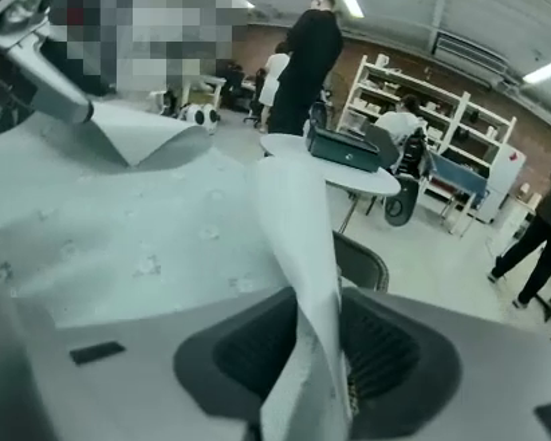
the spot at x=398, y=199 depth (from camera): 1.524 m.
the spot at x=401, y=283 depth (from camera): 1.186 m.
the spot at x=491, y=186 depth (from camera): 2.301 m.
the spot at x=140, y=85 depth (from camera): 1.506 m.
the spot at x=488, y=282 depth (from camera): 1.275 m.
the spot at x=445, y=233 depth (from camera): 1.922 m.
